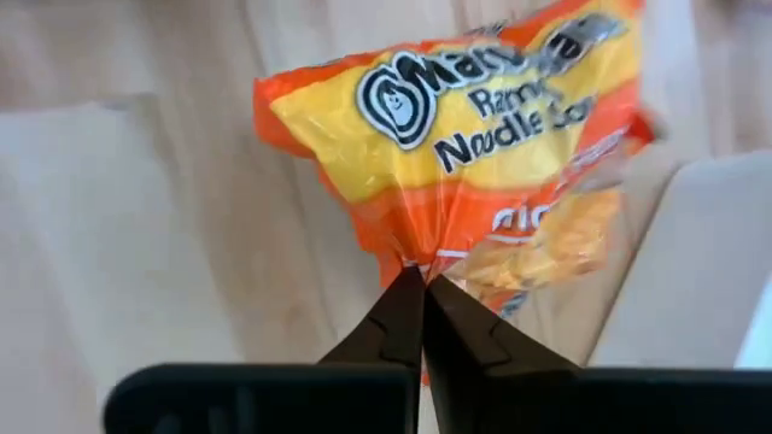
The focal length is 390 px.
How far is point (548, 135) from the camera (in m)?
0.120
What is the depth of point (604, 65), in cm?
12.6
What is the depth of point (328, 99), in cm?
10.4
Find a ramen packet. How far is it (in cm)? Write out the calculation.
Pixel: (443, 125)
Edge pixels: (443, 40), (491, 229)
Size in pixels = √((491 − 443)² + (229 − 40)²) = 195 px
True size ≈ 5.8 cm
Distance from the camera = focal length × true size ÷ size in pixels = 390 × 5.8 ÷ 195 = 11.6 cm
